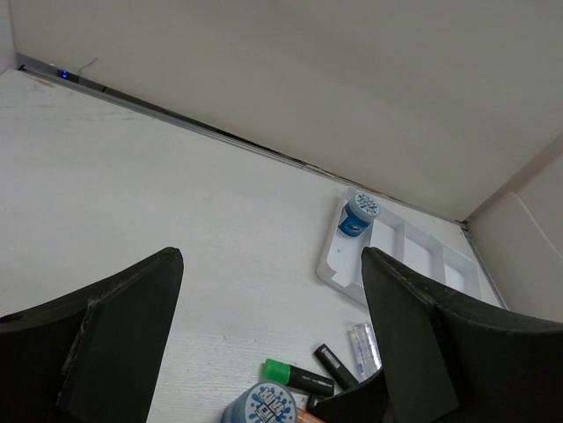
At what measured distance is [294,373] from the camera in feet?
1.481

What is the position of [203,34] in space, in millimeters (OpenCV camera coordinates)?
(-142, -322, 606)

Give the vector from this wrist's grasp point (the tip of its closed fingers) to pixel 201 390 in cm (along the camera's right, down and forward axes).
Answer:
(-9.1, 18.9, 25.3)

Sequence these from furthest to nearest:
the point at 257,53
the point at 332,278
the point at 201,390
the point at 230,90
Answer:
the point at 230,90 → the point at 257,53 → the point at 332,278 → the point at 201,390

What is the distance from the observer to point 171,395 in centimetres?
38.6

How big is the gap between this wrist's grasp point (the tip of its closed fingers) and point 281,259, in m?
0.445

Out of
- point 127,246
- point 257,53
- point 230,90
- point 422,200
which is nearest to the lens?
point 127,246

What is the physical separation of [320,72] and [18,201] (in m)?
0.546

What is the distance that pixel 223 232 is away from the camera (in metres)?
0.570

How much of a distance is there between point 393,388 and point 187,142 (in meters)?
0.639

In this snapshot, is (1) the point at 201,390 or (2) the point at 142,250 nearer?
(1) the point at 201,390

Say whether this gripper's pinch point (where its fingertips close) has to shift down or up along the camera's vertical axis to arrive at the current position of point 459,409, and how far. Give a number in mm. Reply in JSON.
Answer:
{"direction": "down", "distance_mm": 25}

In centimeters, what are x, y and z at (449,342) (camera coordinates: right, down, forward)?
(3.5, 2.7, 7.3)

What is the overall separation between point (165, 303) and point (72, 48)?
0.668m

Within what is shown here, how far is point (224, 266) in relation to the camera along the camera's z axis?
52.9 centimetres

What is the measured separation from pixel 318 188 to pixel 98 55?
0.496m

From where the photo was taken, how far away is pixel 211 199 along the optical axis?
1.986 ft

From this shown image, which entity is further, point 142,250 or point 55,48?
point 55,48

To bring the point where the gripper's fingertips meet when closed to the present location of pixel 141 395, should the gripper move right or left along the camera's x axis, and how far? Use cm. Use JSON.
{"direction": "left", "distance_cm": 3.9}

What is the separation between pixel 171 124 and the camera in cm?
68.4

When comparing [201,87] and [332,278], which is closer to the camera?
[332,278]

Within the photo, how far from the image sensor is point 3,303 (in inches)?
14.54

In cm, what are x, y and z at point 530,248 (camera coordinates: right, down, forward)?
(62.3, 8.2, 85.9)

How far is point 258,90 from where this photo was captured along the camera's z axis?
27.16 inches

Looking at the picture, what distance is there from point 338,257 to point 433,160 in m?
0.404

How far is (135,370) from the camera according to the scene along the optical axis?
102 millimetres

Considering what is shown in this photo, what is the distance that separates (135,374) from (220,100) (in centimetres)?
66.8
